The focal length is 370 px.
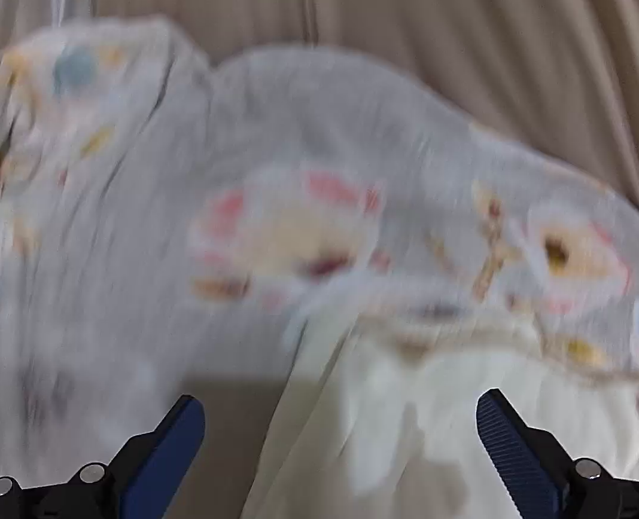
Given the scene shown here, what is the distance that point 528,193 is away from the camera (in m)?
0.425

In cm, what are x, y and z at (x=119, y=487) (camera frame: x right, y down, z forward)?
(-4.6, 4.9, 6.2)

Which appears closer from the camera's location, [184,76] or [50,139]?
[50,139]

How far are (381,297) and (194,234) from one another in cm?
18.4

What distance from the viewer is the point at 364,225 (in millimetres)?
366

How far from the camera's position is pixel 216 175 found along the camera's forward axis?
38.6 centimetres

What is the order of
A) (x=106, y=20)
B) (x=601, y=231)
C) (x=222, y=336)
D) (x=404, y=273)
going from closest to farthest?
(x=222, y=336), (x=404, y=273), (x=601, y=231), (x=106, y=20)

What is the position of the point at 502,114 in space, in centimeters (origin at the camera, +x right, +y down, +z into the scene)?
(26.1, -21.6, 45.9)

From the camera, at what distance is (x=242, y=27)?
19.47 inches

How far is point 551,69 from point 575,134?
110mm

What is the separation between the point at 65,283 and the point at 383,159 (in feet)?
1.190

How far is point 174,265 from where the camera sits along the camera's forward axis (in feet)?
1.024

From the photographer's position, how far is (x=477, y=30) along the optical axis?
38.0 centimetres

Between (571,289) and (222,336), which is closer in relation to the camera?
(222,336)

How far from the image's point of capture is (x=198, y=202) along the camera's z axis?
363 millimetres

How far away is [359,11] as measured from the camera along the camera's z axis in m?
0.431

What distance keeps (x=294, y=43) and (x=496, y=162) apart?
0.346 m

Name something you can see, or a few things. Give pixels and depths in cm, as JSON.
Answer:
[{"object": "floral blanket", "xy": [278, 225], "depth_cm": 35.4}]
